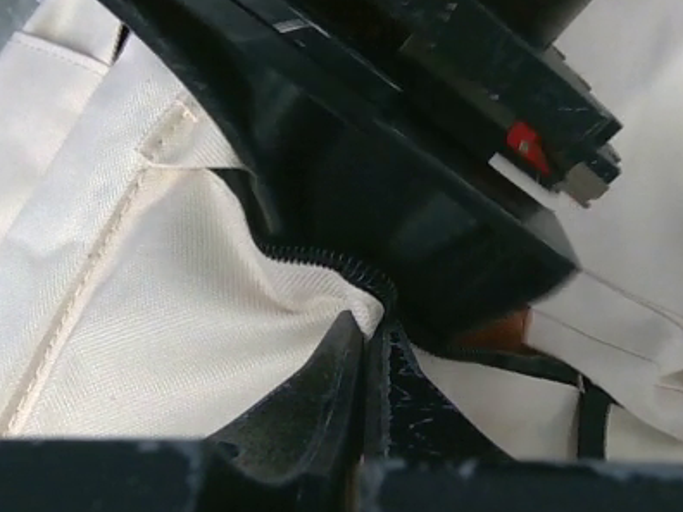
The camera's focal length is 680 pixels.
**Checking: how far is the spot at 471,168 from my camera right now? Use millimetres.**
123mm

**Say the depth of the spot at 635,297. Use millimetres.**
236mm

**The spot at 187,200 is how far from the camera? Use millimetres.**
177mm

